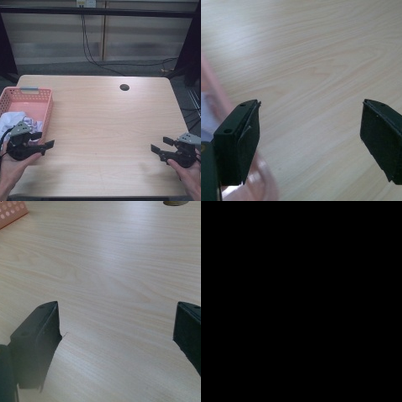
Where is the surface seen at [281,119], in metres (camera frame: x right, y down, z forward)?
(-0.024, 0.023, 0.220)

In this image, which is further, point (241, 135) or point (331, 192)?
point (331, 192)

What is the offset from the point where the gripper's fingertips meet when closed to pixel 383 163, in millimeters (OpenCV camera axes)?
(32, 20, -33)

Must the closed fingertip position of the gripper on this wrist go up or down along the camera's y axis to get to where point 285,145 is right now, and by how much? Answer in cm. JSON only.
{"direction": "down", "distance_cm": 4.2}

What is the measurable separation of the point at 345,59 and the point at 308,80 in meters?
0.085

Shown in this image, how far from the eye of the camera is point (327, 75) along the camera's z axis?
278mm

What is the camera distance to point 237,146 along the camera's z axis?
0.067 metres

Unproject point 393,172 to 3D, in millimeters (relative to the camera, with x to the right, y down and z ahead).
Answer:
(37, 29, 74)

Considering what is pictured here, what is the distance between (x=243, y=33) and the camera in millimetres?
302

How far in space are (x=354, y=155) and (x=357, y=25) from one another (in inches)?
11.12

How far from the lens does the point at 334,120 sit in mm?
234

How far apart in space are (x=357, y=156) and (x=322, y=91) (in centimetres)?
9.6

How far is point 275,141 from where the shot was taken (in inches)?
7.96

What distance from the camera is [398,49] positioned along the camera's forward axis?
355 mm

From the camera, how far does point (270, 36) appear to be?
1.015 ft

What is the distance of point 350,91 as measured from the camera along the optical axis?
268mm

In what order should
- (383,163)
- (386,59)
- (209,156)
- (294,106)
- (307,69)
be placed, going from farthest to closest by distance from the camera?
1. (386,59)
2. (307,69)
3. (294,106)
4. (383,163)
5. (209,156)

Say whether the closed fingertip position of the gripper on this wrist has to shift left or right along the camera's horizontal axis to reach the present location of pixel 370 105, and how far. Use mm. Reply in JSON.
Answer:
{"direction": "right", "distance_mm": 31}

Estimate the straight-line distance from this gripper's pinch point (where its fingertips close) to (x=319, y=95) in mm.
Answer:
141

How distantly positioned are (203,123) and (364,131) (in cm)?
14.3

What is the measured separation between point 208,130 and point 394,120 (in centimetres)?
15.1

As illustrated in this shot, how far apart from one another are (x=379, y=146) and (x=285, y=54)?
0.763ft

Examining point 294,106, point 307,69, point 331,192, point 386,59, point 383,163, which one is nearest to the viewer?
point 383,163

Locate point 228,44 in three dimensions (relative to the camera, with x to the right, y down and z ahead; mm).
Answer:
(-114, -89, 281)

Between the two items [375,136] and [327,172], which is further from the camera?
[327,172]

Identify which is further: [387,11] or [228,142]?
[387,11]

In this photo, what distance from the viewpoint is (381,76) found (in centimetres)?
29.9
